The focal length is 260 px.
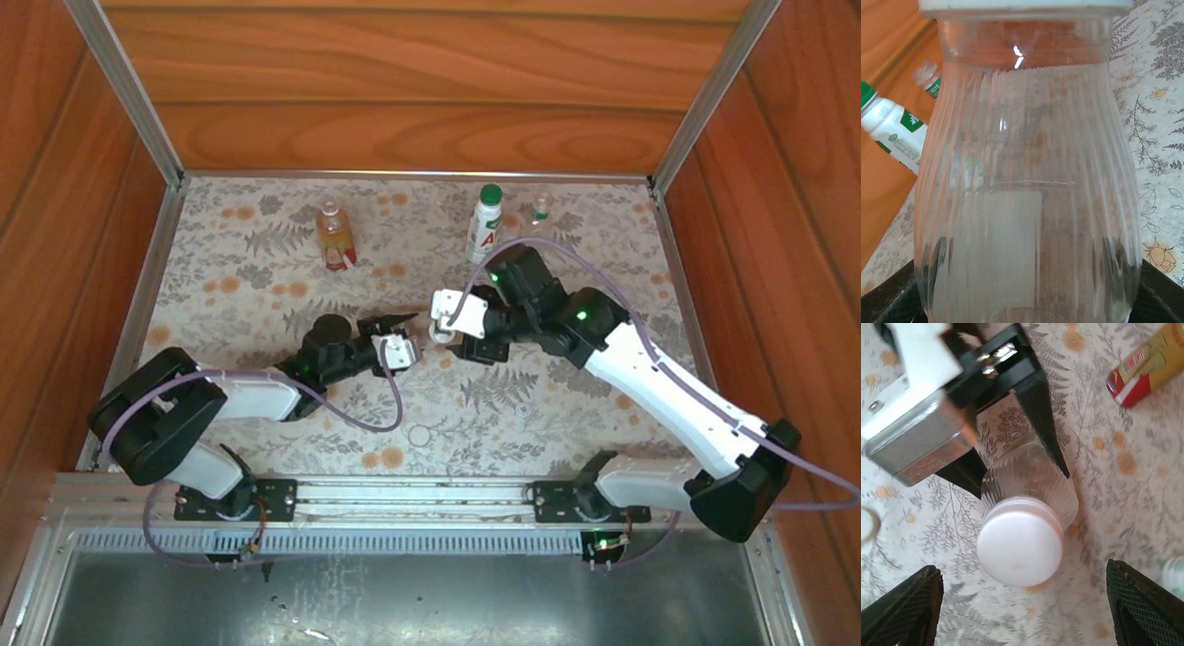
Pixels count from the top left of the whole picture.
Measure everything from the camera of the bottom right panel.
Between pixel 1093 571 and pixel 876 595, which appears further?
pixel 1093 571

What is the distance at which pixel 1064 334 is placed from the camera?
1.380 feet

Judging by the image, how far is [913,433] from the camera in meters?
0.097

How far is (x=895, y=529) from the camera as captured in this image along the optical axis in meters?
0.286

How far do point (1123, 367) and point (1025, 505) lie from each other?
351 millimetres

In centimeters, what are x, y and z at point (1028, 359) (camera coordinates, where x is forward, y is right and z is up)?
(14.4, 0.3, 6.8)

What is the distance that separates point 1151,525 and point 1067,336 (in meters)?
0.326

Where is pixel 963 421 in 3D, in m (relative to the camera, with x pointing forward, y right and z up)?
(0.101, -0.023, 0.024)

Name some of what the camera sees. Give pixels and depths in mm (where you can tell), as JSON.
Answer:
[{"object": "amber bottle", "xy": [1152, 356], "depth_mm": 338}, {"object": "clear ribbed bottle", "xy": [1034, 474]}, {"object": "white cap", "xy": [1019, 542], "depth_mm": 115}]

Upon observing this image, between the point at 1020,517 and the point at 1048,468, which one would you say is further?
the point at 1048,468

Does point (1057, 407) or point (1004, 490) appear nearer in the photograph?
point (1004, 490)

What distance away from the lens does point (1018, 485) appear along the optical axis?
0.525 feet

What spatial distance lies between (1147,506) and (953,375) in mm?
384

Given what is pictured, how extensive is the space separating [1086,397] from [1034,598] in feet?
0.982

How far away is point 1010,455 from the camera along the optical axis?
0.594ft

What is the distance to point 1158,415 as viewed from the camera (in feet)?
1.476

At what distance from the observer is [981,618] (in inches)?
11.62

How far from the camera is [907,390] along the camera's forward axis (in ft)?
0.317
